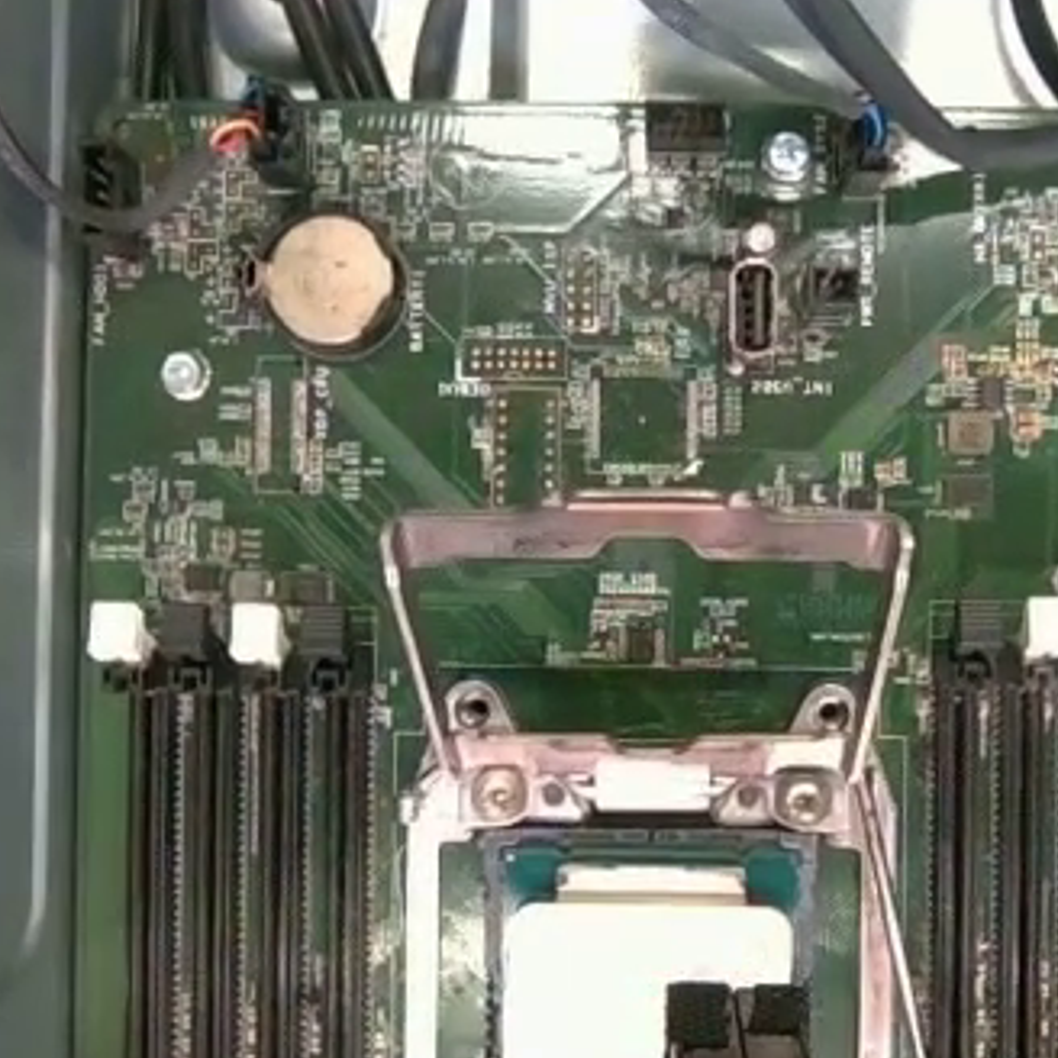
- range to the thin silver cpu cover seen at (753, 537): 200 millimeters
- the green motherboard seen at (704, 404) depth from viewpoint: 201 millimeters
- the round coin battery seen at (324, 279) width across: 21 millimeters
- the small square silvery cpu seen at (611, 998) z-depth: 190 millimeters
